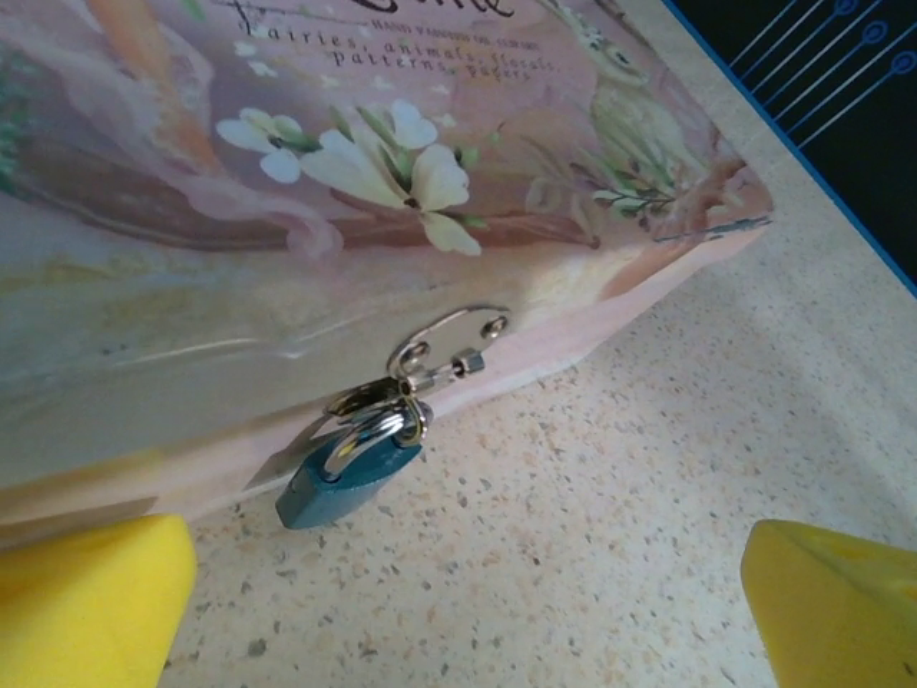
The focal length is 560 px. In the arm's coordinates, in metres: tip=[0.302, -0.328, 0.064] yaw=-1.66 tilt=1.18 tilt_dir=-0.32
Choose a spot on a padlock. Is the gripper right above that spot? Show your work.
Padlock: pixel (348, 480)
Where the gripper would land: (357, 605)
Offset right in the picture ≈ -0.017 m
Offset up in the picture ≈ 0.014 m
Picture right, in the arm's axes = (cos(yaw), sin(yaw)) = (cos(-1.66), sin(-1.66)) = (-0.089, -0.996)
Picture up, in the arm's axes = (-sin(yaw), cos(yaw)) = (0.996, -0.089)
Move = offset right × picture right + offset up × picture up = -0.017 × (-0.089, -0.996) + 0.014 × (0.996, -0.089) = (0.015, 0.016) m
Goal = tip + move = (0.302, -0.328) + (0.015, 0.016) = (0.317, -0.312) m
Distance to move = √(0.015² + 0.016²) = 0.022 m
Lined up (within 0.02 m)? 0.022 ≥ 0.02, so no
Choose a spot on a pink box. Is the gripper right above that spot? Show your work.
Pink box: pixel (287, 215)
Where the gripper would land: (357, 605)
Offset right in the picture ≈ -0.044 m
Offset up in the picture ≈ 0.024 m
Picture right, in the arm's axes = (cos(yaw), sin(yaw)) = (cos(-1.66), sin(-1.66)) = (-0.089, -0.996)
Picture up, in the arm's axes = (-sin(yaw), cos(yaw)) = (0.996, -0.089)
Move = offset right × picture right + offset up × picture up = -0.044 × (-0.089, -0.996) + 0.024 × (0.996, -0.089) = (0.028, 0.042) m
Goal = tip + move = (0.302, -0.328) + (0.028, 0.042) = (0.330, -0.286) m
Distance to move = √(0.028² + 0.042²) = 0.050 m
Lined up (within 0.02 m)? 0.050 ≥ 0.02, so no
